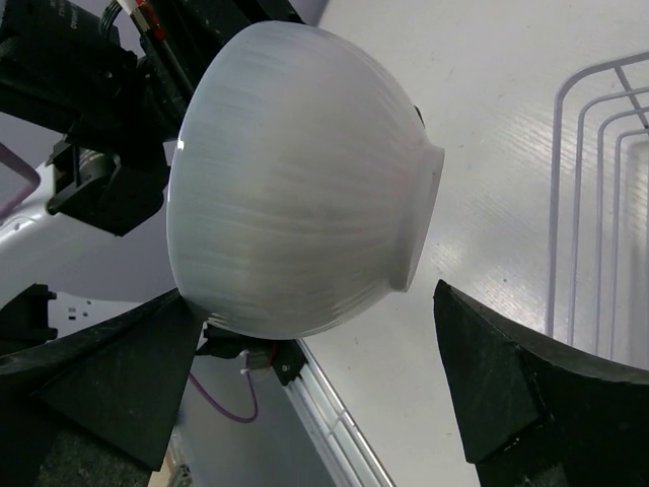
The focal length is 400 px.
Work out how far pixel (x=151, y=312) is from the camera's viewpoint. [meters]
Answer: The depth is 0.110 m.
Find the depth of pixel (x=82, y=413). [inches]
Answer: Around 3.1 in.
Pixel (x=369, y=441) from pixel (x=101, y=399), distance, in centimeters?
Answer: Looks like 49.4 cm.
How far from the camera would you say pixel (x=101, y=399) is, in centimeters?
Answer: About 8.5 cm.
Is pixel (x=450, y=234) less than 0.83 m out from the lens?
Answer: Yes.
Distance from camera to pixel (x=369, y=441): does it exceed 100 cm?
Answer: No.
